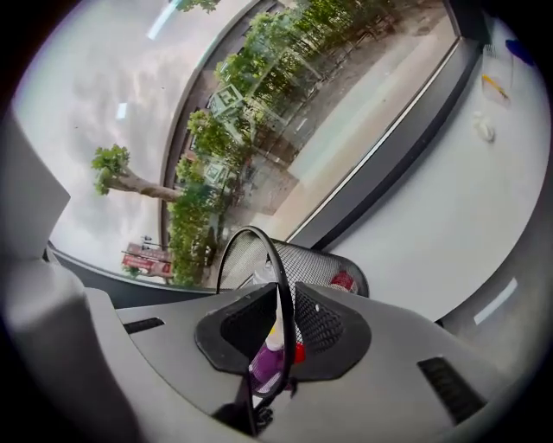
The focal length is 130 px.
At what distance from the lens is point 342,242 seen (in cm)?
32.9

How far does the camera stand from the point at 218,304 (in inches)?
2.62

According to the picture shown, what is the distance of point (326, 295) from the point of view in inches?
3.05

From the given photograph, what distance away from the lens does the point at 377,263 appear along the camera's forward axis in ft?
0.82

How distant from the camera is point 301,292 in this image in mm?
89

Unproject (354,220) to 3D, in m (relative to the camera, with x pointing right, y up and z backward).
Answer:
(0.188, 0.002, -0.309)

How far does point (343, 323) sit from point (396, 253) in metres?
0.27

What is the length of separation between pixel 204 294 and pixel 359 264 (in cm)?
70.4

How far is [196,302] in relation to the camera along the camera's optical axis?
6.5 centimetres

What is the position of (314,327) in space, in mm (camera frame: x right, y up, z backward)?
(23, -71, -71)

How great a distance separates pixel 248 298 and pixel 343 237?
1.035 feet

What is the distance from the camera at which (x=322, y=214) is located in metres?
0.34

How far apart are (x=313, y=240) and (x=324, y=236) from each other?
0.114 feet

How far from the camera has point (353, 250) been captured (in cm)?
30.1

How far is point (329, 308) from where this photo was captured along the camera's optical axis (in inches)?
2.51

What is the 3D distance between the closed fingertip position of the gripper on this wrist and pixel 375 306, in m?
0.08

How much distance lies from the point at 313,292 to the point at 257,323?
0.150 feet

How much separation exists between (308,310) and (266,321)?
3.5 cm

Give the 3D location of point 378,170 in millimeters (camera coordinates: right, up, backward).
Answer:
(220, 112, -243)
